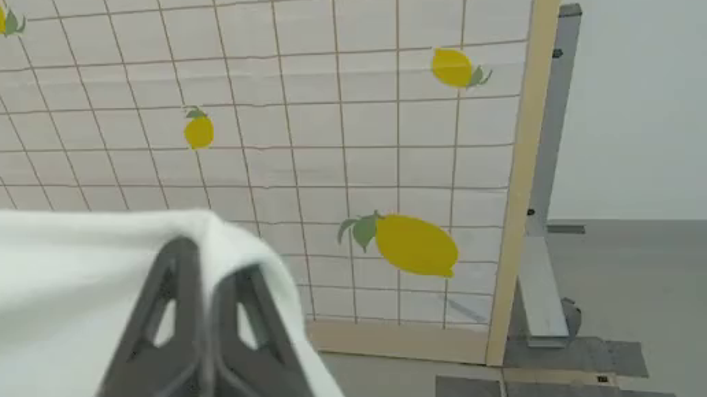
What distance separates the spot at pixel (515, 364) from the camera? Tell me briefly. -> Relative to the camera, the spot at pixel (515, 364) sits at a depth of 856 millimeters.
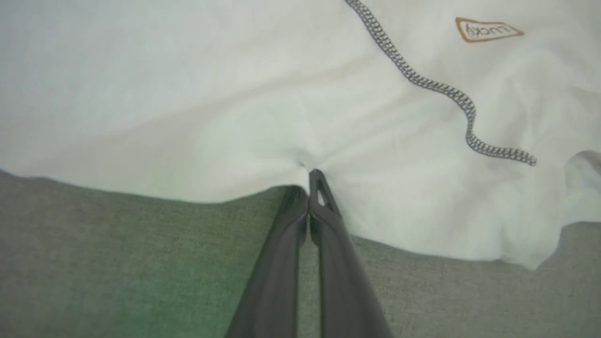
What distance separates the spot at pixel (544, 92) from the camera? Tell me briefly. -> Relative to the camera, the spot at pixel (544, 92) sits at a depth of 137 millimeters.
